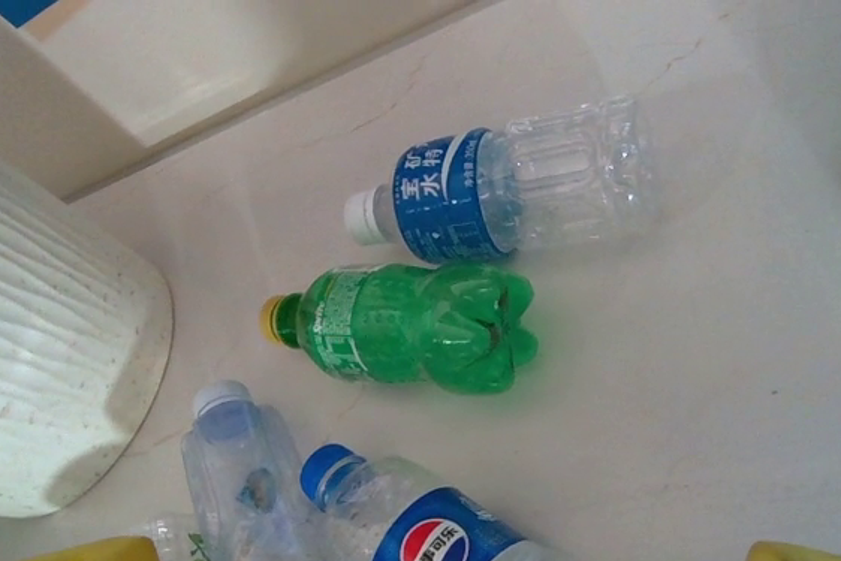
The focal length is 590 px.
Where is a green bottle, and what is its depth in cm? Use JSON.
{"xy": [403, 320], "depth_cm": 25.9}
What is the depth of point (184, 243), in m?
0.474
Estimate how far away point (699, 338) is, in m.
0.257
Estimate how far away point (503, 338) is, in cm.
25.5
